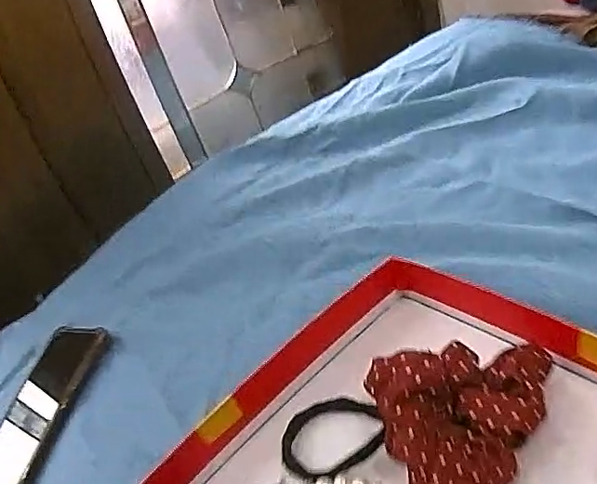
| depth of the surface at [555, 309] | 11.3 inches |
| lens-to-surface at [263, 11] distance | 36.3 inches |
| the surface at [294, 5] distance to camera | 37.2 inches |
